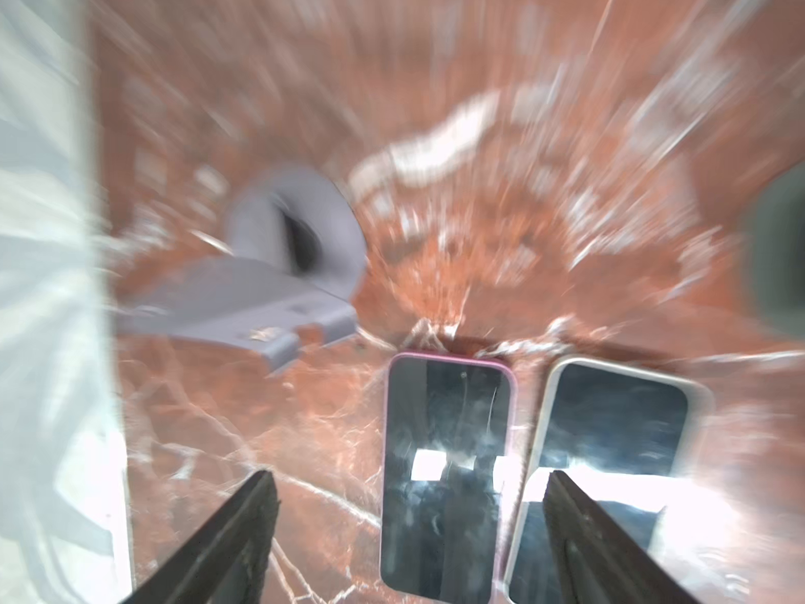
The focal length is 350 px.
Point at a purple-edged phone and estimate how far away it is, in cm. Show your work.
Pixel: (448, 397)
Edges: (383, 474), (503, 485)
Size in pixels = sqrt((503 - 383)^2 + (485 - 474)^2) = 121 px
Actual size: about 7.1 cm
Distance from the camera = focal length * actual size / size in pixels = 350 * 7.1 / 121 = 20.5 cm
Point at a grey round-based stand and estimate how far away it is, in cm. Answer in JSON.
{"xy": [277, 240], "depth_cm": 21.1}
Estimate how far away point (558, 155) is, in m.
0.18
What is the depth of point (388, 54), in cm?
18.9
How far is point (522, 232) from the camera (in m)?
0.19
